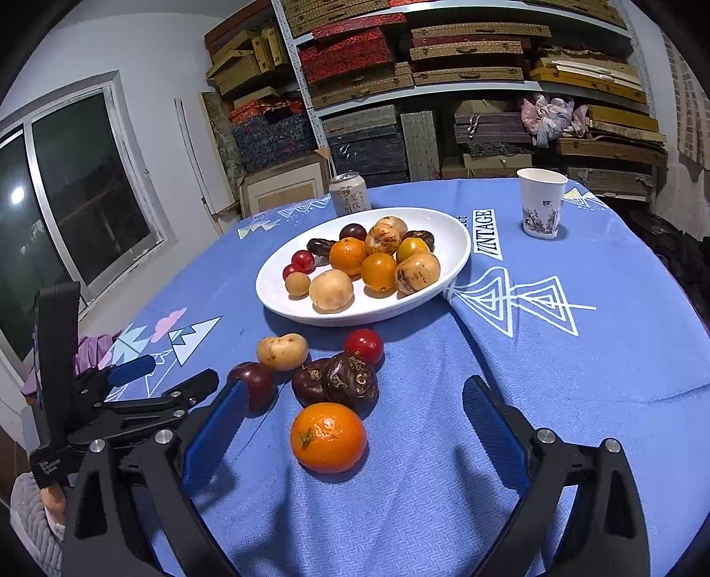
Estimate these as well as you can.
Tell me how far it is between the fruit-filled plate at (452, 240) and the orange at (329, 436). (in cm) A rough figure will do. Leave out the unit. 26
Between the spot at (463, 431) and the spot at (351, 356), how far is it? (in cm) A rough figure will do. Leave out the unit. 9
Is it the case that the orange at (329, 436) lies farther from the camera than the fruit-filled plate at (452, 240)? Return a boolean. False
I want to know how far the spot at (452, 236) is from the camera. (in cm) A rough figure will do. Leave out the unit. 31
How far off is the spot at (351, 356) from whoever took this picture? (in cm) A rough figure will do. Leave out the unit. 18
Is the spot at (548, 330) less than 30cm out from the lens? Return a boolean. True
What distance separates the spot at (230, 430) from the camera? (in cm) A rough figure will do. Leave out the unit. 9
The spot at (463, 431) vs the spot at (512, 120): is the first one farther from the camera? Return a boolean. False
